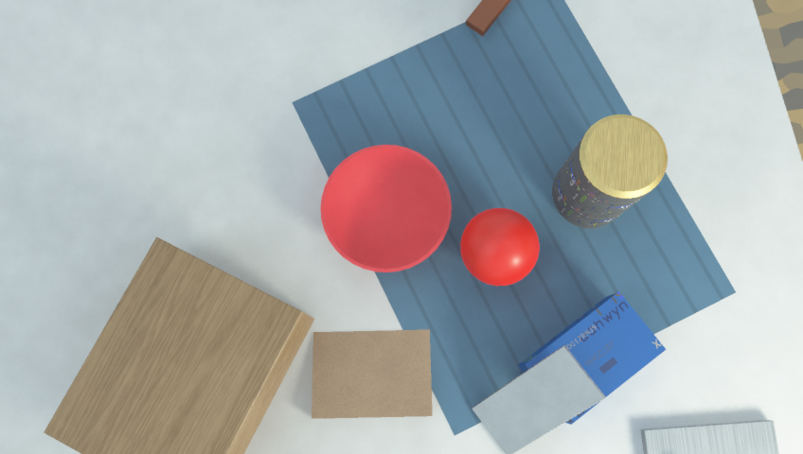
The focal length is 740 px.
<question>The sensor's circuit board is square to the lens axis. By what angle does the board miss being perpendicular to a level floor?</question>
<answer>78°</answer>
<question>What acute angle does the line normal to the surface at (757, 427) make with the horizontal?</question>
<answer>90°</answer>
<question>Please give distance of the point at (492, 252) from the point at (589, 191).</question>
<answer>90 millimetres</answer>
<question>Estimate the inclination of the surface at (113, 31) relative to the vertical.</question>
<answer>90°</answer>
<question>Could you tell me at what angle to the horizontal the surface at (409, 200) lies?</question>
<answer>0°</answer>
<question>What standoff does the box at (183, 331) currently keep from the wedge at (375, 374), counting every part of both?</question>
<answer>4 millimetres</answer>
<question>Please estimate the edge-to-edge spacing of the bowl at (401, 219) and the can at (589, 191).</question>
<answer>94 millimetres</answer>
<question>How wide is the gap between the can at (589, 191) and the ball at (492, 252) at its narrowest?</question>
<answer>35 millimetres</answer>
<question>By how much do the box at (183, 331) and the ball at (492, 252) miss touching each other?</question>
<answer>138 millimetres</answer>
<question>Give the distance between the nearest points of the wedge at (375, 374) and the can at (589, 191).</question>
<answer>157 millimetres</answer>
